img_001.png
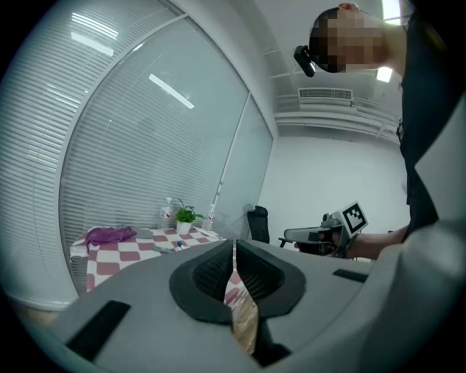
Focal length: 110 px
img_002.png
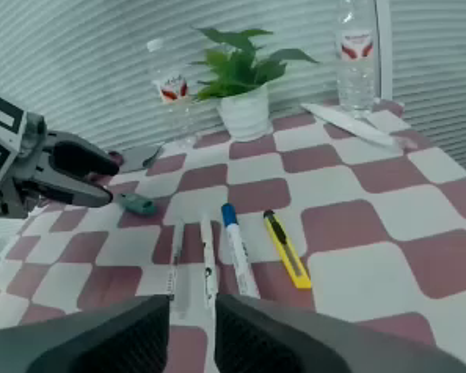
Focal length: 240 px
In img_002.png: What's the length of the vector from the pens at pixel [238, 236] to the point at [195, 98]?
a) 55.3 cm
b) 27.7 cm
b)
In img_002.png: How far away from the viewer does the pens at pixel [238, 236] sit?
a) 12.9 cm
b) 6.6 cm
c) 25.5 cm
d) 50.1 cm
c)
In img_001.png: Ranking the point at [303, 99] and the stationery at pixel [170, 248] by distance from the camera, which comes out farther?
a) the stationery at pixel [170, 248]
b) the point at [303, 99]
b)
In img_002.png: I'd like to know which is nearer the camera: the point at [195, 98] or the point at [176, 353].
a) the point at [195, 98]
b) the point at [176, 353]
b)
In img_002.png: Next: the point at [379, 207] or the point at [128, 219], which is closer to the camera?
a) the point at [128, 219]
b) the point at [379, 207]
b)
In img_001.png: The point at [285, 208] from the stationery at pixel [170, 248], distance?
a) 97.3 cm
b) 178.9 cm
b)
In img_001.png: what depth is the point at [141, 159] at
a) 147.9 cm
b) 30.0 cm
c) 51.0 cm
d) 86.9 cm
c)
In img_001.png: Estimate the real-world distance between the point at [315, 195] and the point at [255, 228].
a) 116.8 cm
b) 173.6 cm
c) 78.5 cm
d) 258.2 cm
a)
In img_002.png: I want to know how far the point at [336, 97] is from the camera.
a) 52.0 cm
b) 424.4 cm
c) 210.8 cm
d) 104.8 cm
a)
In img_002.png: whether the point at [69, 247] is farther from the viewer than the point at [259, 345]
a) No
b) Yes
b)
